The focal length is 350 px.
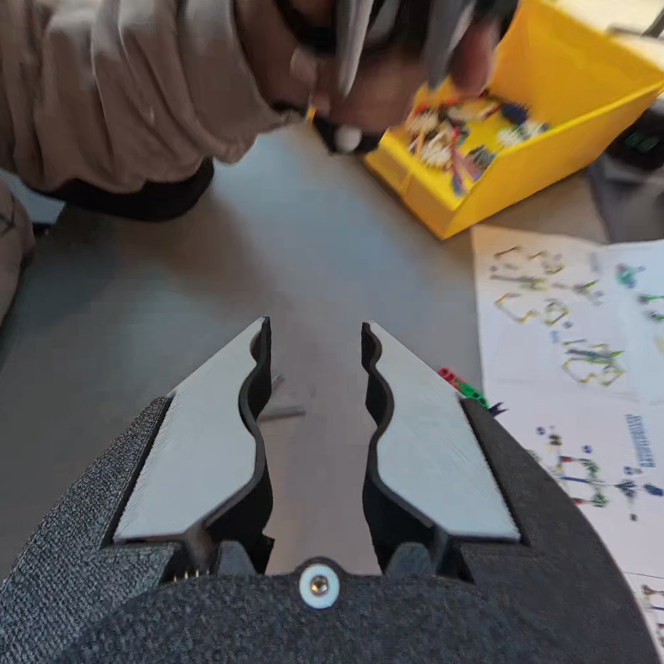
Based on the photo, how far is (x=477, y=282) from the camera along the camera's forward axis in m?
0.364

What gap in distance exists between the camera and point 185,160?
0.290 m

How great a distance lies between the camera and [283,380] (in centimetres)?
28.3

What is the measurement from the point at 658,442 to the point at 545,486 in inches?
12.69

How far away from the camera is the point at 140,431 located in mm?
80

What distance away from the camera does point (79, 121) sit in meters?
0.279

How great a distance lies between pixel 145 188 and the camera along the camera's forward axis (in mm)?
346

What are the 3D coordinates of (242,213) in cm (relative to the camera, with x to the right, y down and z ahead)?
(-9.4, -11.9, 37.3)

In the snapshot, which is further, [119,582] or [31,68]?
[31,68]

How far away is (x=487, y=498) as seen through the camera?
0.067m

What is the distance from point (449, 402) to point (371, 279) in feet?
0.867

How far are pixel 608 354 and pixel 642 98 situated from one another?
261 millimetres

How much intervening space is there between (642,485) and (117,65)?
19.07 inches

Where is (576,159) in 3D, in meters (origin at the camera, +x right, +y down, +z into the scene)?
(0.275, -0.190, 0.429)

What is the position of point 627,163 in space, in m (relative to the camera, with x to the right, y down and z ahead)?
(0.388, -0.217, 0.503)

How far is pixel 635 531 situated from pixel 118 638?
1.133 feet

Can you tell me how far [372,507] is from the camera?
0.072 m

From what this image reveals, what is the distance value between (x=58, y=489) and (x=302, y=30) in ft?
0.942

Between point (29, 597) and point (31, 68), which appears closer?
point (29, 597)

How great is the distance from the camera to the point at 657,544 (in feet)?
0.820
